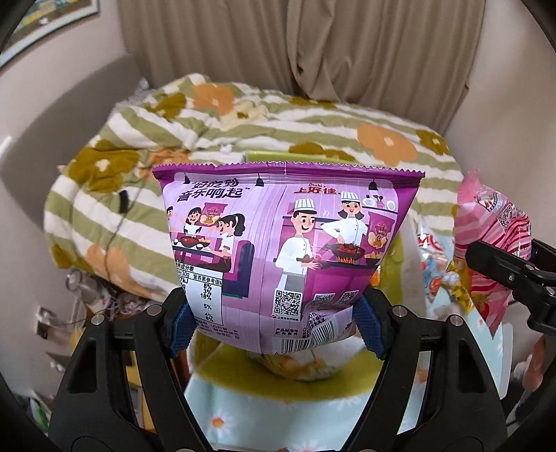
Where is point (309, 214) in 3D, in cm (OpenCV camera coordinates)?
(1.1, 0.0, 7.4)

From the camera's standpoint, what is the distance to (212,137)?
0.79m

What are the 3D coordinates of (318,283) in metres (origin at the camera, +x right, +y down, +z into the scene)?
(0.014, 0.024, 0.070)

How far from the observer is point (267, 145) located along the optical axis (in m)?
0.79

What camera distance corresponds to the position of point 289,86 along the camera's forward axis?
1.07 m

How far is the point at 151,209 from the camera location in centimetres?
61.4

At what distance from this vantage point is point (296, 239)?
0.230 ft

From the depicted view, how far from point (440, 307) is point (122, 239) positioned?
0.82m

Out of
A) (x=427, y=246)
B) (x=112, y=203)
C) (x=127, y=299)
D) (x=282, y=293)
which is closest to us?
(x=282, y=293)

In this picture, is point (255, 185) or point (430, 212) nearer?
point (255, 185)

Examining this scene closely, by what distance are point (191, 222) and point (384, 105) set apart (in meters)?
1.42

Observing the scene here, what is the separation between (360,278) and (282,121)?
36.24 inches

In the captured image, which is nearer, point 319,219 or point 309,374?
point 319,219

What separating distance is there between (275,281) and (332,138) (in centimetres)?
85.3

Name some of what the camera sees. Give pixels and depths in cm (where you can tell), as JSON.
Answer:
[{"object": "yellow-green bin", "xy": [229, 358]}, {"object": "purple snack bag", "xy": [285, 243], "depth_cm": 6.9}, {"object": "pale blue daisy-print cloth", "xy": [243, 410]}]

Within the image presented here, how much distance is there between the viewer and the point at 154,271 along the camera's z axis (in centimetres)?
52.9

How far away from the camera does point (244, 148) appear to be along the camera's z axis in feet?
2.55

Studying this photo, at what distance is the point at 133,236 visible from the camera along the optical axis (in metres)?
0.55
